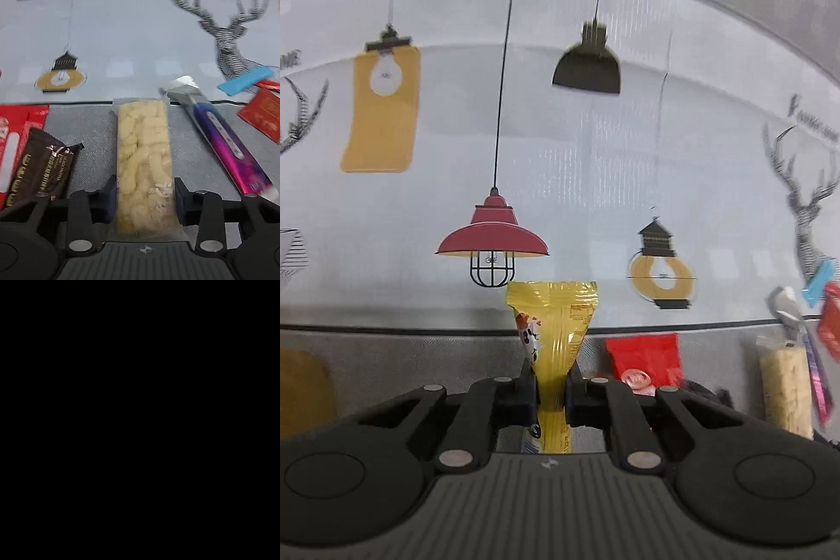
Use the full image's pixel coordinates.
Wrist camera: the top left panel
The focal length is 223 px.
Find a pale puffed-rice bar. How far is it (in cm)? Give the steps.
Location: (144, 144)
Edges: (116, 174), (171, 167)
Size in pixels = sqrt((171 - 116)^2 + (174 - 167)^2) = 55 px
Physical size: about 3.3 cm
Depth = focal length * physical size / size in pixels = 223 * 3.3 / 55 = 13.4 cm
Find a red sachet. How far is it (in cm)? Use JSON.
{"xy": [266, 114], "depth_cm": 22.6}
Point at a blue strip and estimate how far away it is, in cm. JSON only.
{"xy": [245, 80], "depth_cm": 26.3}
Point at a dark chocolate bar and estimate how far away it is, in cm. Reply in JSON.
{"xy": [41, 165], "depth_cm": 15.8}
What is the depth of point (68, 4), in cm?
27.5
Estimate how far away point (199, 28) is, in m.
0.293
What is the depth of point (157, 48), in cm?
28.5
